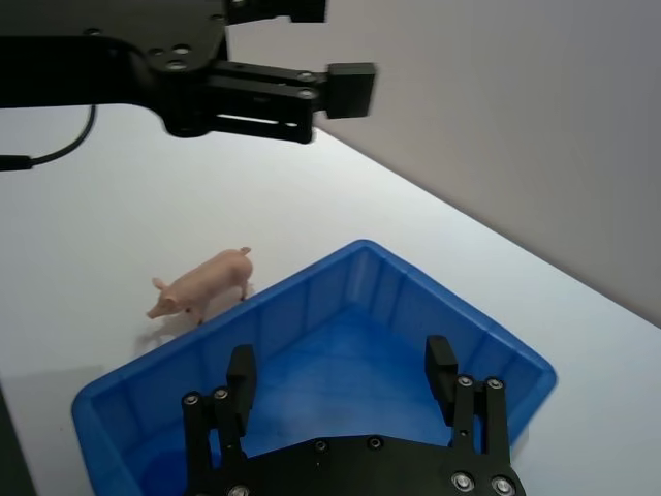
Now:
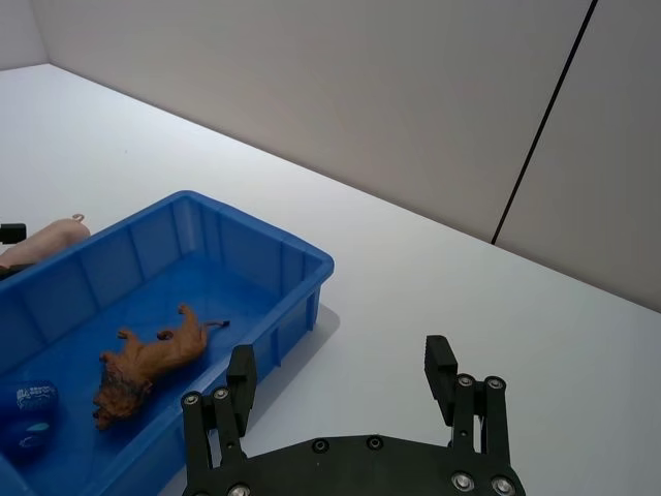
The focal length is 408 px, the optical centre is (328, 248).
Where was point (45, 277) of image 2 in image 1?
[225, 329]
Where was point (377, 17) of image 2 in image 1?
[619, 61]
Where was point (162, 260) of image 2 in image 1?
[325, 312]
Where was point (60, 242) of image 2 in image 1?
[226, 276]
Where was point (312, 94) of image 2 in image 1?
[497, 136]
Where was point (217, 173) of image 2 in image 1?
[371, 205]
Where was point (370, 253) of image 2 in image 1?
[553, 341]
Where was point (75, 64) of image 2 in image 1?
hidden
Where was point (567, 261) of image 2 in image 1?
out of view
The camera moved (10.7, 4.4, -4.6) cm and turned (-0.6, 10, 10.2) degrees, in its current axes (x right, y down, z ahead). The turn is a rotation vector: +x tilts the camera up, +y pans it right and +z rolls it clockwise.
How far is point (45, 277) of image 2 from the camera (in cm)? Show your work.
Match in image 1: (225, 329)
Lens distortion: small
Corrected for the turn = (225, 329) rotated by (0.6, -10, -10.2) degrees = (163, 354)
Disparity in x = 163 - 45 = 118 px
Pixels from centre = 163 - 328 = -165 px
Depth = (focal length · move right - pixels from centre · move ahead) / disparity = (408 · 10.7 - (-165) · (-4.6)) / 118 = (4365.6 - 759) / 118 = 3606.6 / 118 = 30.6 cm
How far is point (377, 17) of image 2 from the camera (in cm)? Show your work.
Match in image 1: (619, 61)
Lens distortion: small
Corrected for the turn = (619, 61) rotated by (0.6, -10, -10.2) degrees = (491, 35)
Disparity in x = 491 - 377 = 114 px
Pixels from centre = 491 - 328 = 163 px
Depth = (focal length · move right - pixels from centre · move ahead) / disparity = (408 · 10.7 - 163 · (-4.6)) / 114 = (4365.6 - (-749.8)) / 114 = 5115.4 / 114 = 44.9 cm
